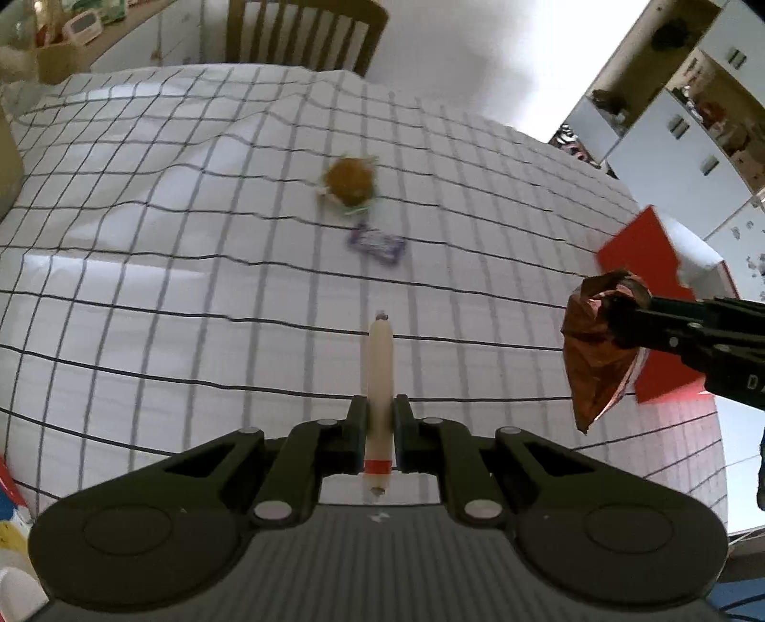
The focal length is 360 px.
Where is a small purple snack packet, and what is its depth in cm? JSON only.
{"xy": [375, 243], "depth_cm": 28.9}
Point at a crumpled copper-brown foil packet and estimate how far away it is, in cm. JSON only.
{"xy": [592, 364], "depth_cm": 16.5}
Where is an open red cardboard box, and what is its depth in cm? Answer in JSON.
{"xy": [641, 253], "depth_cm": 33.3}
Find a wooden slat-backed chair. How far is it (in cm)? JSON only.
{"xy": [306, 28], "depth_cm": 75.0}
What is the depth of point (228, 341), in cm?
22.5
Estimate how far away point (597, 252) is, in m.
0.409
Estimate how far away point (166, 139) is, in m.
0.284
